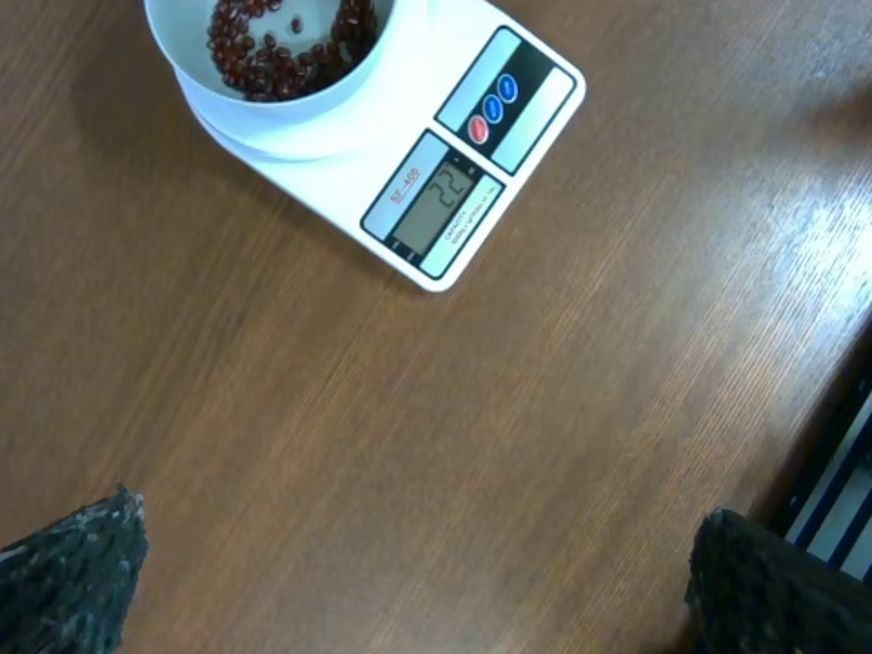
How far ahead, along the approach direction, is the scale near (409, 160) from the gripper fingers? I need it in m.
The scale near (409, 160) is 0.268m ahead.

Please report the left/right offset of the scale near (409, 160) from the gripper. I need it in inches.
My estimate is 0.4in left.

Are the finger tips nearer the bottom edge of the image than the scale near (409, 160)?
Yes.

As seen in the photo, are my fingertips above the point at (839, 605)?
Yes.

